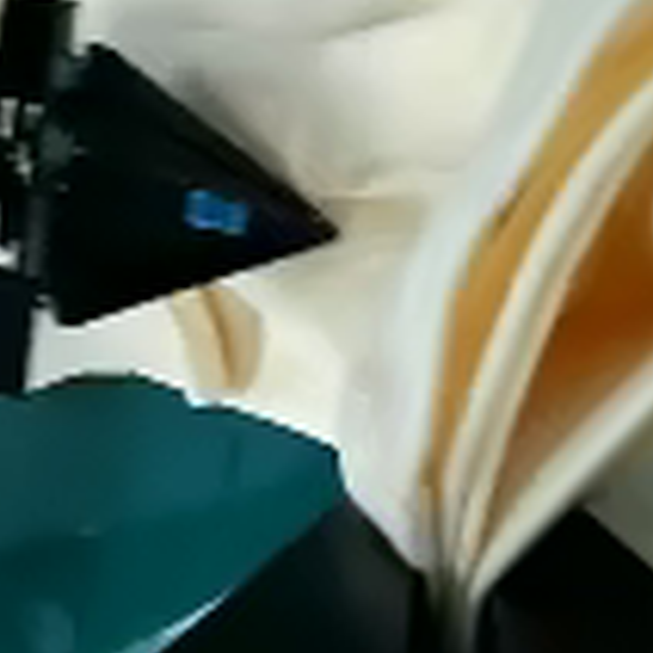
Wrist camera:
Input: What depth would a depth sensor at the camera report for the spot at [385, 3], in millimetres?
Output: 366 mm
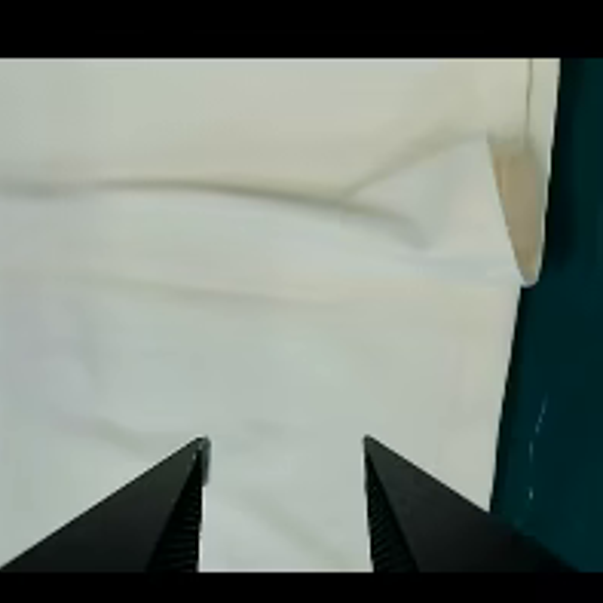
Input: What depth would a depth sensor at the camera report for the spot at [123, 457], in millimetres?
Output: 388 mm
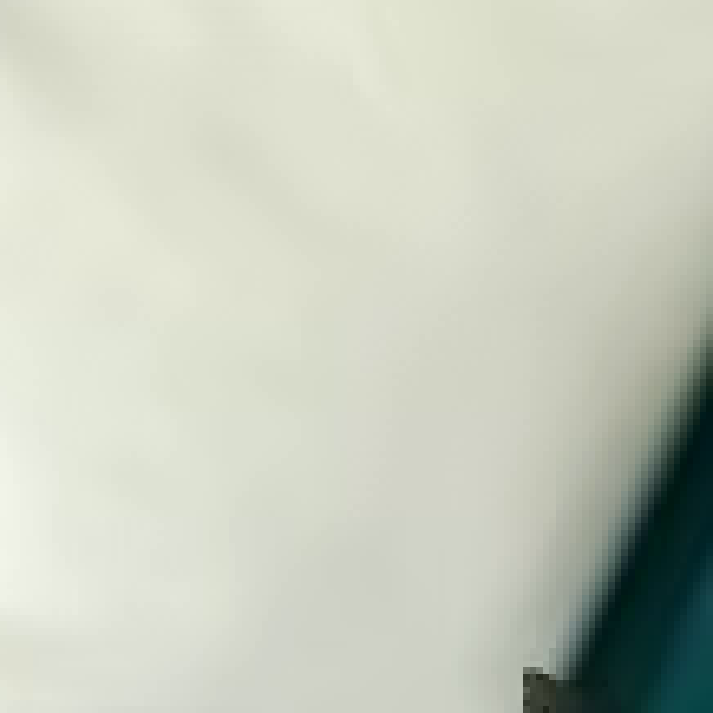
Input: What depth would a depth sensor at the camera report for the spot at [605, 49], in millimetres?
Output: 229 mm
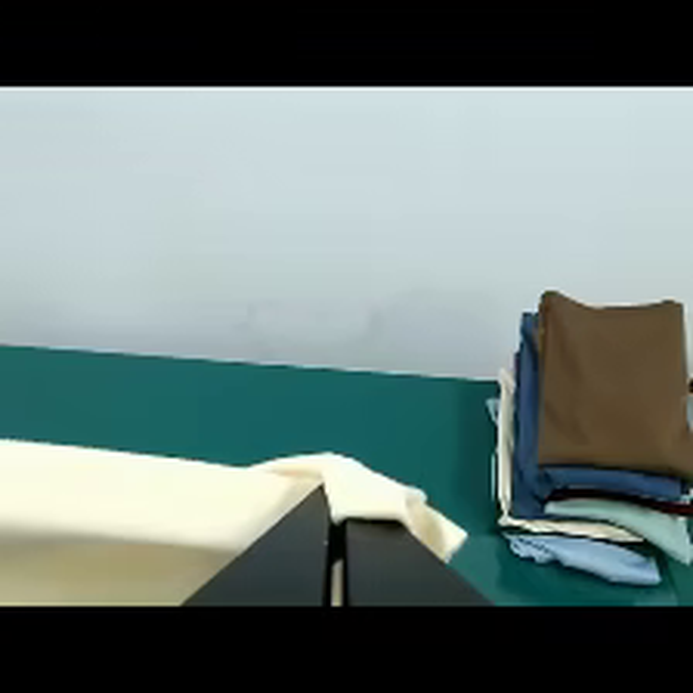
Input: What depth would a depth sensor at the camera report for the spot at [360, 561], in millimetres?
Output: 119 mm
